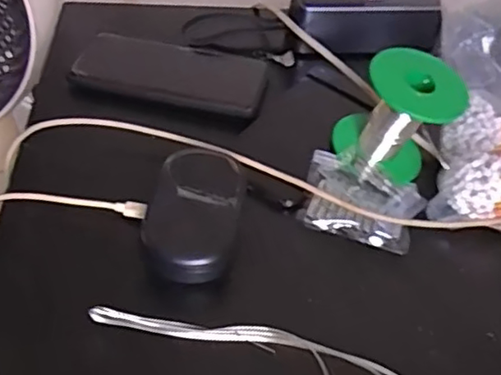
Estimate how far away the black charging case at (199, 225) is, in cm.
41.8
